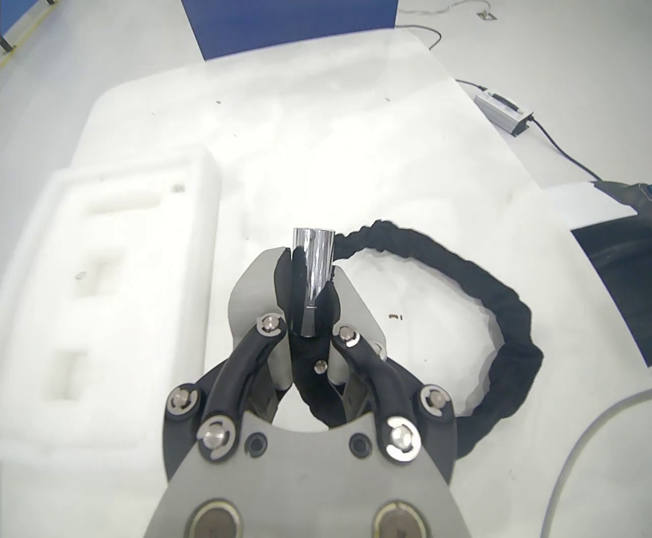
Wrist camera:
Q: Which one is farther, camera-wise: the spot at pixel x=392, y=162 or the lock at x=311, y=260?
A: spot at pixel x=392, y=162
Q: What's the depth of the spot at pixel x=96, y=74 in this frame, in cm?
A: 166.7
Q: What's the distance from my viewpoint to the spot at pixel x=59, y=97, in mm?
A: 1597
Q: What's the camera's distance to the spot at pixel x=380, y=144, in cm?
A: 30.7
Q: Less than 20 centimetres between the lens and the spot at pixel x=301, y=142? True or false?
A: False.
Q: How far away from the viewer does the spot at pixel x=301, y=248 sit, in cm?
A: 10.8
